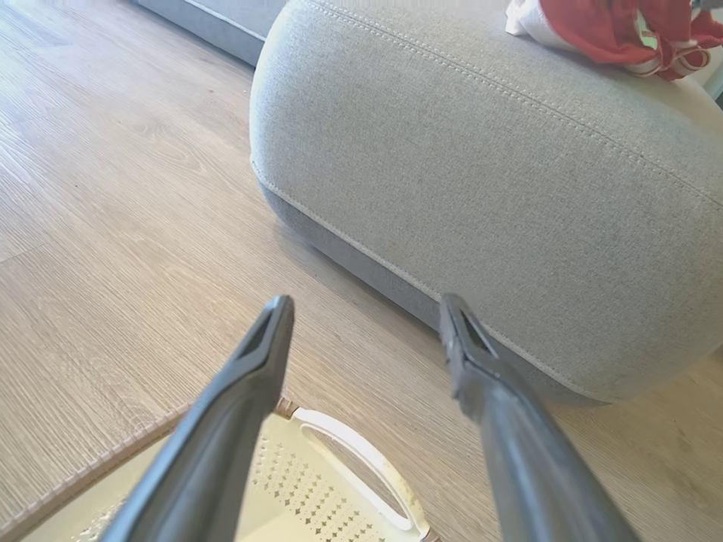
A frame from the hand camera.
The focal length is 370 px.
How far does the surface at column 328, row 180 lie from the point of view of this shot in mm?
422 mm.
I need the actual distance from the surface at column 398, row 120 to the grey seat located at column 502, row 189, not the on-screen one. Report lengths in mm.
118 mm.
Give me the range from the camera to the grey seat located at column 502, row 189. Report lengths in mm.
324 mm.
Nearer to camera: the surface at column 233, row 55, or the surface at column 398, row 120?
The surface at column 398, row 120.
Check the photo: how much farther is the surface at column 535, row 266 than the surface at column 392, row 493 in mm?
93 mm.
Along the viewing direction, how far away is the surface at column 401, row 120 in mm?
345 mm.
